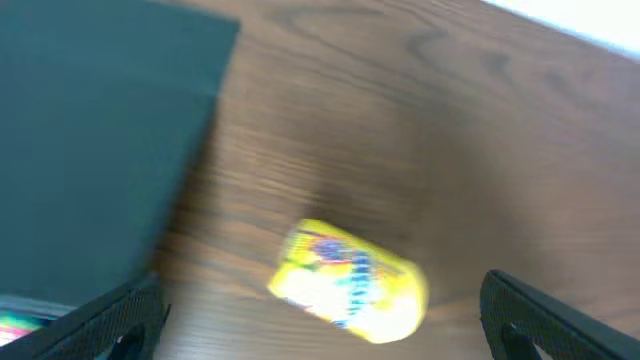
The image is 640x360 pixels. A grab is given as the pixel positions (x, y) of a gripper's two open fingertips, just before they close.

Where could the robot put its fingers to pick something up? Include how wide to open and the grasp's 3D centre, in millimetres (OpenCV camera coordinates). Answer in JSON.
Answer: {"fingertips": [[321, 333], [363, 229]], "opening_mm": 78, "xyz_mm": [19, 72, 231]}

